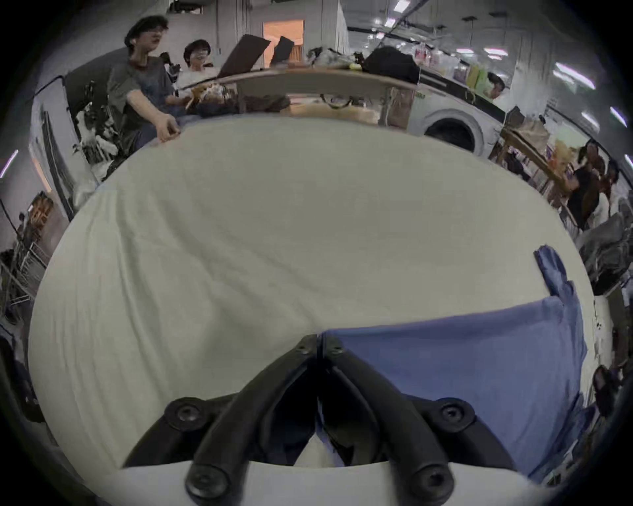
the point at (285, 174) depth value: 282 millimetres
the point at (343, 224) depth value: 224 millimetres
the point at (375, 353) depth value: 143 millimetres
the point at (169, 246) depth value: 192 millimetres
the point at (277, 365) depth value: 78 millimetres
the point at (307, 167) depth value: 300 millimetres
